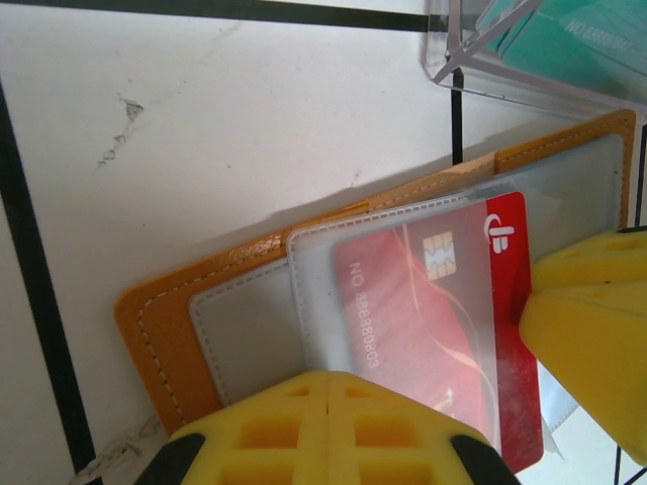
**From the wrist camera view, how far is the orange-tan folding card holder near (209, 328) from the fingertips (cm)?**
3.2 cm, roughly.

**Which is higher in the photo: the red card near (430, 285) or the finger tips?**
In the photo, the red card near (430, 285) appears higher than the finger tips.

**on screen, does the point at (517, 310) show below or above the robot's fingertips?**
In the shot, the point at (517, 310) is above the robot's fingertips.

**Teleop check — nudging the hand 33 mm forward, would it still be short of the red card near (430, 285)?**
No

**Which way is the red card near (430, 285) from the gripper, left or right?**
The red card near (430, 285)? right.

